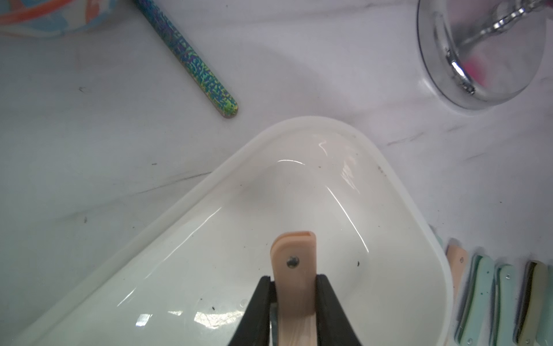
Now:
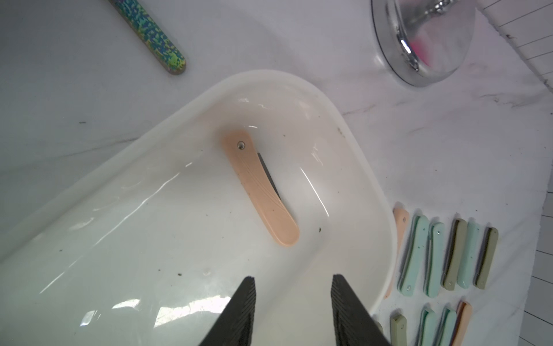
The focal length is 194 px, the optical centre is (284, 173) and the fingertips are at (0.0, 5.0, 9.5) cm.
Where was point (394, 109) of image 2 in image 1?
[446, 136]
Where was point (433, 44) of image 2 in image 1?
[493, 64]
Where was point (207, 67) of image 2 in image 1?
[256, 108]
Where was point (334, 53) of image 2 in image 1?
[377, 83]
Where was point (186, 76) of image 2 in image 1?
[237, 118]
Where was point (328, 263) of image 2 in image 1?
[370, 304]
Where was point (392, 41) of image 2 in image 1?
[441, 64]
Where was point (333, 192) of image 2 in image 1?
[374, 225]
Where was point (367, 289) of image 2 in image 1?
[419, 343]
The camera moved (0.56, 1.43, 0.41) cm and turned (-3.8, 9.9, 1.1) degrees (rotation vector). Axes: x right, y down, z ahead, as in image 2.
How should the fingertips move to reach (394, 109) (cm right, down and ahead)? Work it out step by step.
Match in image 1: (446, 136)
Lens distortion: small, but non-square pixels can throw off triangulation
Depth by eye ≈ 22.2 cm
Right of the camera ≈ 12.5 cm
Down from the camera ≈ -6.8 cm
From the fingertips = (right, down, depth) - fingertips = (12.5, -6.8, 22.2) - (0.0, 5.0, 9.5) = (12.5, -11.8, 12.7) cm
Between the fingers? no
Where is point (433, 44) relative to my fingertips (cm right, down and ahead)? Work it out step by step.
Match in image 1: (493, 64)
Lens distortion: small, but non-square pixels can throw off triangulation
Depth by eye ≈ 21.0 cm
Right of the camera ≈ 16.1 cm
Down from the camera ≈ -13.1 cm
From the fingertips = (right, down, depth) - fingertips = (16.1, -13.1, 21.0) - (0.0, 5.0, 9.5) = (16.1, -18.1, 11.5) cm
Between the fingers? no
